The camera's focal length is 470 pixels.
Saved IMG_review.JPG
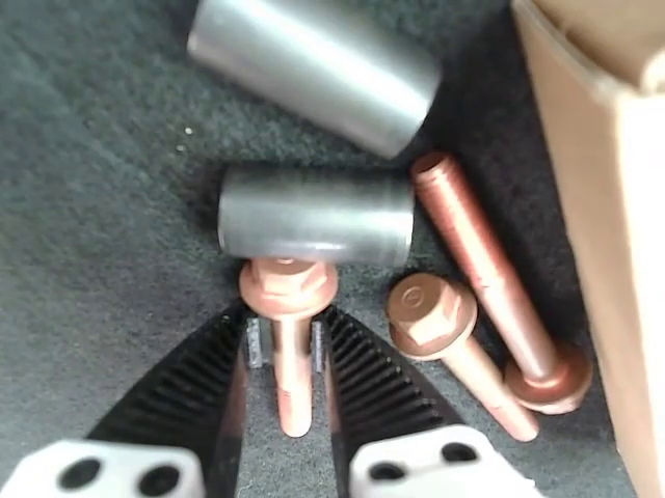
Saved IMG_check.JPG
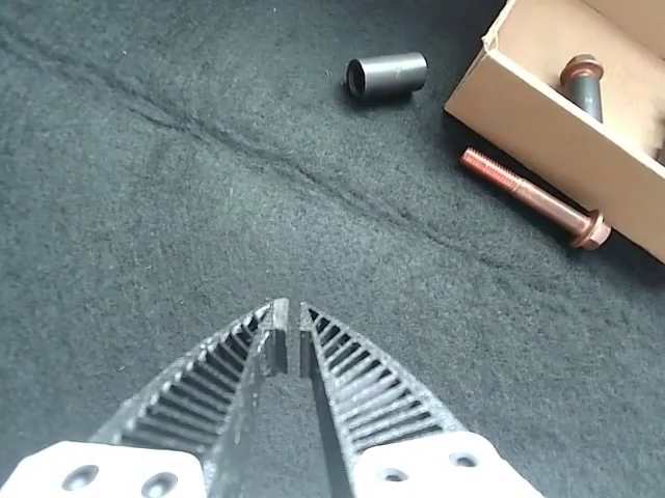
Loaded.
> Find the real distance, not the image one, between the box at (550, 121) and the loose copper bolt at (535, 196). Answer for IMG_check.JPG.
3.6 cm
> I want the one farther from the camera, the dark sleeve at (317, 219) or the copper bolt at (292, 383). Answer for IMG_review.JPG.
The copper bolt
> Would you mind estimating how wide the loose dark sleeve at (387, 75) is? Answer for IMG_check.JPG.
1.9 cm
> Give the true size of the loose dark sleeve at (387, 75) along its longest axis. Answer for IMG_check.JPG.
3.9 cm
